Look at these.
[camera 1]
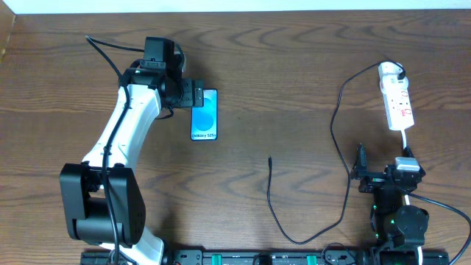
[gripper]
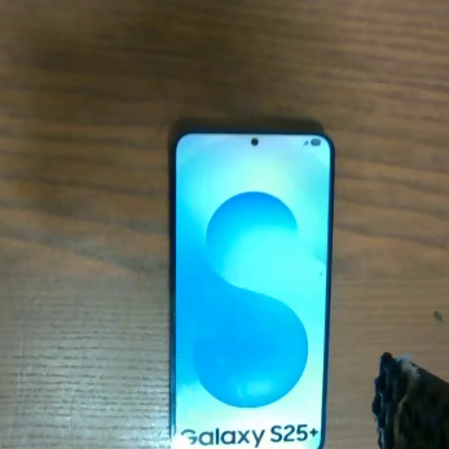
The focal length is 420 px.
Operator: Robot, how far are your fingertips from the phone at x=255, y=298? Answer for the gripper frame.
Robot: About 106mm.
